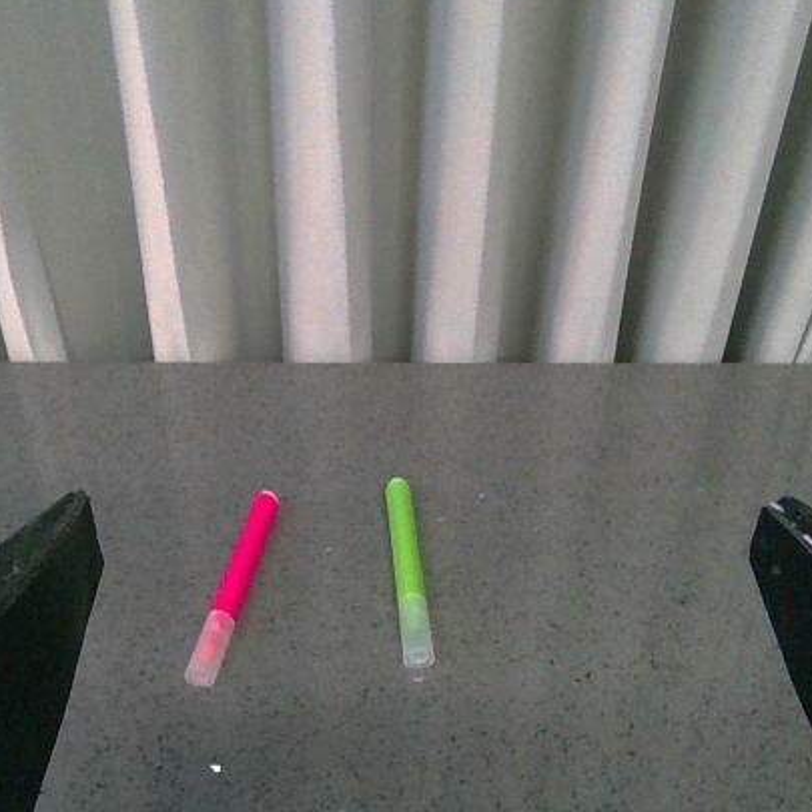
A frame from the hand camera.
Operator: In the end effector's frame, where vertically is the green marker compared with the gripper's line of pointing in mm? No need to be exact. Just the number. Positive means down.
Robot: +264
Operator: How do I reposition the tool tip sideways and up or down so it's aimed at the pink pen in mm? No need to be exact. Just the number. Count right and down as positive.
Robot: (-75, +265)
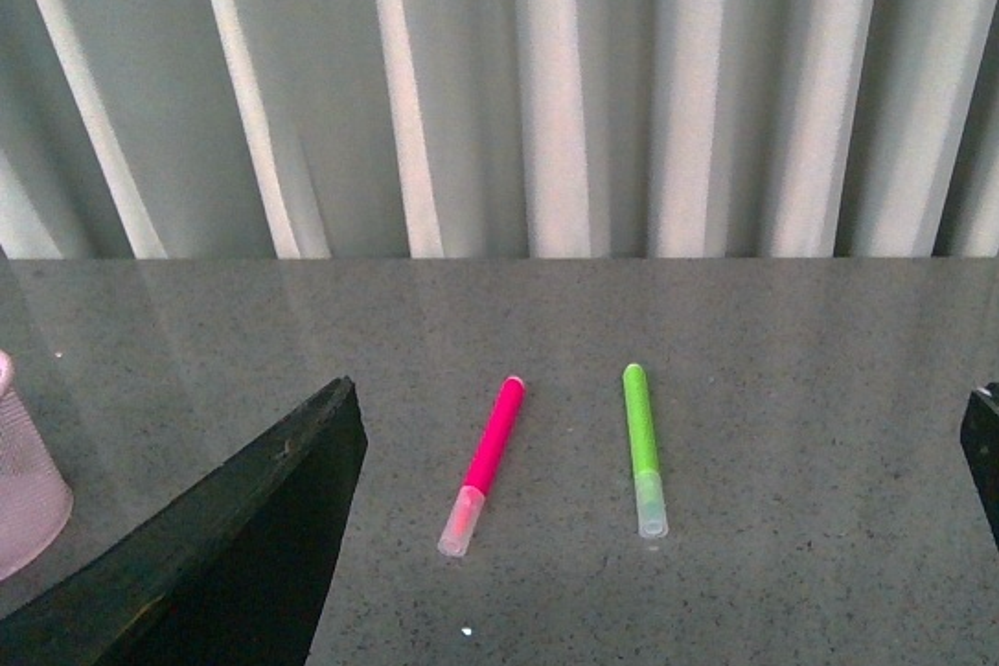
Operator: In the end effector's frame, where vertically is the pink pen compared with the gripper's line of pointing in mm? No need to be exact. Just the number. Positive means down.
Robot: +263
